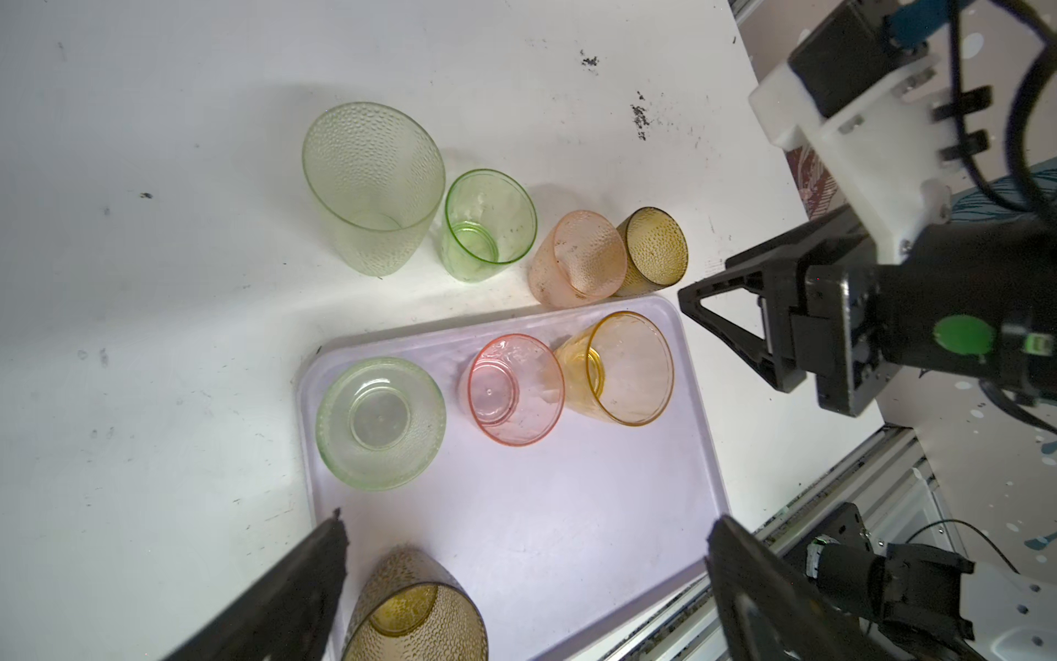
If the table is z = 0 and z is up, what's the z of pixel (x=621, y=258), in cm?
7.4 centimeters
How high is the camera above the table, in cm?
32.9 centimeters
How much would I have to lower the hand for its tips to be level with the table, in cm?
23.3 centimeters
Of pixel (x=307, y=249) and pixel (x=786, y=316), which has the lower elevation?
pixel (x=307, y=249)
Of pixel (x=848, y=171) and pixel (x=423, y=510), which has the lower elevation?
pixel (x=423, y=510)
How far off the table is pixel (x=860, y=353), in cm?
23.6 centimeters
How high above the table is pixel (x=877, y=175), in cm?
25.5 centimeters
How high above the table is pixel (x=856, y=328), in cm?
24.0 centimeters
